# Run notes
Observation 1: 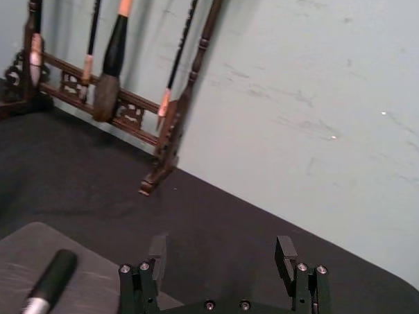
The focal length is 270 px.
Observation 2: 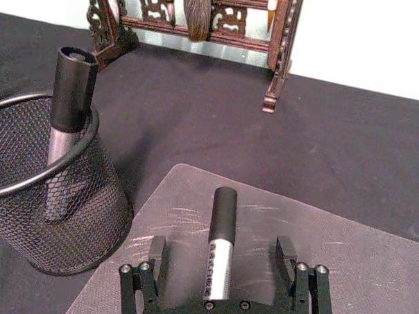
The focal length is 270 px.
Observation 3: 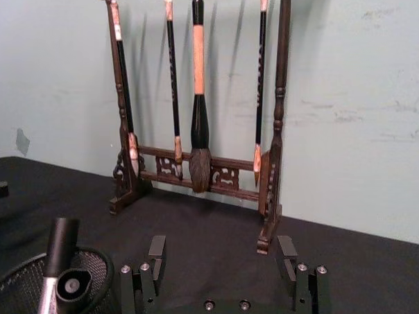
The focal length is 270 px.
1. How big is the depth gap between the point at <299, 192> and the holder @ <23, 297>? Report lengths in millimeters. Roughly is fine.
201 millimetres
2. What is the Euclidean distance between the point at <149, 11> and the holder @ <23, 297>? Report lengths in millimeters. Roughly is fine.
407 millimetres
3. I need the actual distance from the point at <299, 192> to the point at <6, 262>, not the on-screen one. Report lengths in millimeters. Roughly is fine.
415 millimetres
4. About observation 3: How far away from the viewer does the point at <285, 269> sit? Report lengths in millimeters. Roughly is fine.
143 millimetres
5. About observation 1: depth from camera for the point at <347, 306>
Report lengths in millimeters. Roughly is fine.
314 millimetres
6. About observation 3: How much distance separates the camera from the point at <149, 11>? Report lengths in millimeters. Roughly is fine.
429 millimetres
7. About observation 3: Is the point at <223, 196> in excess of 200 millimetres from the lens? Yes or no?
Yes
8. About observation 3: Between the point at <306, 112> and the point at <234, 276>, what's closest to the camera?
The point at <234, 276>
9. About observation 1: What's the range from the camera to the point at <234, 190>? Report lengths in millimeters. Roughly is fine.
438 millimetres
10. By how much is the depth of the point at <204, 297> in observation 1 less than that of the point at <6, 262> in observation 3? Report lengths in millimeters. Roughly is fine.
89 millimetres
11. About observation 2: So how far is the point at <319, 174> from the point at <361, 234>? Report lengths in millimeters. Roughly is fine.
63 millimetres
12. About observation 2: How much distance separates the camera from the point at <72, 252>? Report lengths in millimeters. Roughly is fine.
174 millimetres
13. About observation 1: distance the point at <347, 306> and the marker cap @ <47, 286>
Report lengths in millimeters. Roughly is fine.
312 millimetres
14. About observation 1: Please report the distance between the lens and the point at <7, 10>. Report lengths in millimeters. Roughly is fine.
465 millimetres
